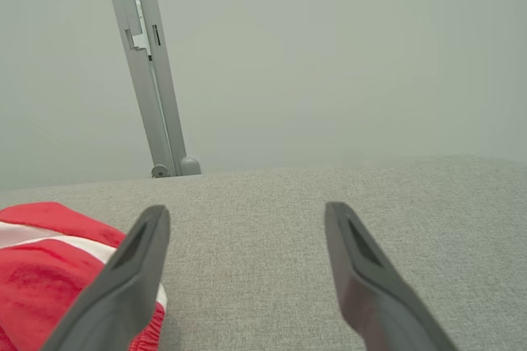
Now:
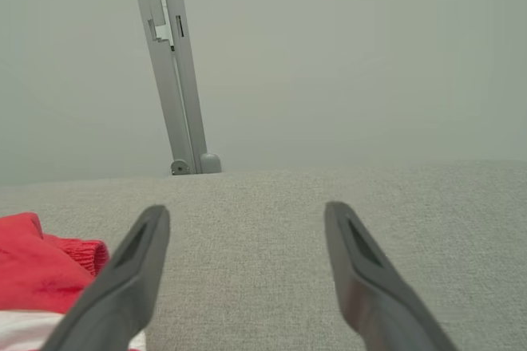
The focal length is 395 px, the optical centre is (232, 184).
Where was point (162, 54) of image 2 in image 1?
[140, 63]
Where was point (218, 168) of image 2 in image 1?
[197, 171]
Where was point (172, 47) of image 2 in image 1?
[149, 56]
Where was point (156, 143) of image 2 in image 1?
[137, 149]
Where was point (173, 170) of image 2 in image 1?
[154, 175]
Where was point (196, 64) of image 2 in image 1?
[174, 71]
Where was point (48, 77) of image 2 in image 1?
[28, 87]
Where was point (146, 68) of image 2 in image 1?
[125, 76]
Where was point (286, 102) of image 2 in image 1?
[261, 106]
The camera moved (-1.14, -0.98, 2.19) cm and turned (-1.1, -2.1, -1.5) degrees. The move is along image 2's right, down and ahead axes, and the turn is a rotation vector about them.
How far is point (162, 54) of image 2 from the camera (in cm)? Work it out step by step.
Same point in image 1: (140, 63)
Lens distortion: small
With the camera's turn undone = (140, 63) rotated by (1.1, 2.1, 1.5) degrees = (158, 53)
Shift in x = 158 - 162 = -4 px, too small to triangulate
Depth by eye ≈ 69.2 cm
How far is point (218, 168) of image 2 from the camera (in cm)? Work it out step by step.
Same point in image 1: (197, 171)
Lens distortion: small
With the camera's turn undone = (197, 171) rotated by (1.1, 2.1, 1.5) degrees = (212, 163)
Shift in x = 212 - 218 = -6 px, too small to triangulate
Depth by eye ≈ 80.3 cm
